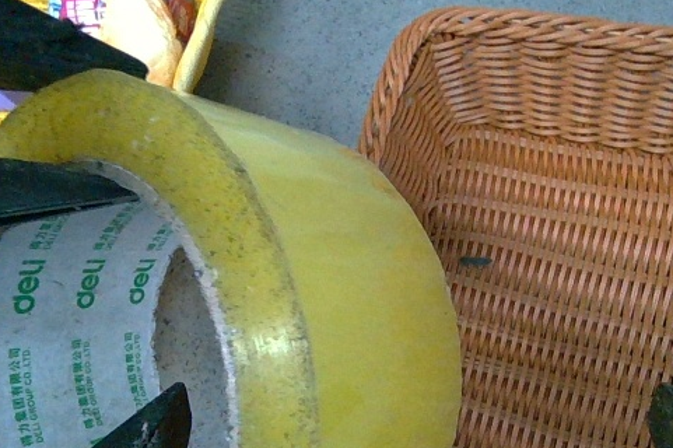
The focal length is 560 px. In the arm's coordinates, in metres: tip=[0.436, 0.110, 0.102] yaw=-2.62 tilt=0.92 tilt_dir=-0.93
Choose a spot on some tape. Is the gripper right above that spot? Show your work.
Tape: at (269, 279)
Where the gripper would land: (405, 397)
Offset right in the picture ≈ -0.018 m
Offset up in the picture ≈ 0.013 m
Picture right, in the arm's axes = (cos(yaw), sin(yaw)) = (cos(-2.62), sin(-2.62)) = (-0.867, -0.498)
Picture up, in the arm's axes = (-sin(yaw), cos(yaw)) = (0.498, -0.867)
Move = offset right · picture right + offset up · picture up = -0.018 · (-0.867, -0.498) + 0.013 · (0.498, -0.867) = (0.022, -0.002) m
Target = tip + move = (0.436, 0.110) + (0.022, -0.002) = (0.458, 0.108) m
Distance to move = √(0.022² + (-0.002)²) = 0.022 m
Lined up (within 0.02 m)? 0.022 ≥ 0.02, so no
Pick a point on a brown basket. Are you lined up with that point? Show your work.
Brown basket: at (602, 175)
Where the gripper would land: (405, 397)
Offset right in the picture ≈ 0.096 m
Offset up in the picture ≈ 0.148 m
Picture right, in the arm's axes = (cos(yaw), sin(yaw)) = (cos(-2.62), sin(-2.62)) = (-0.867, -0.498)
Picture up, in the arm's axes = (-sin(yaw), cos(yaw)) = (0.498, -0.867)
Move = offset right · picture right + offset up · picture up = 0.096 · (-0.867, -0.498) + 0.148 · (0.498, -0.867) = (-0.010, -0.176) m
Target = tip + move = (0.436, 0.110) + (-0.010, -0.176) = (0.426, -0.066) m
Distance to move = √((-0.010)² + (-0.176)²) = 0.176 m
Lined up (within 0.02 m)? 0.176 ≥ 0.02, so no
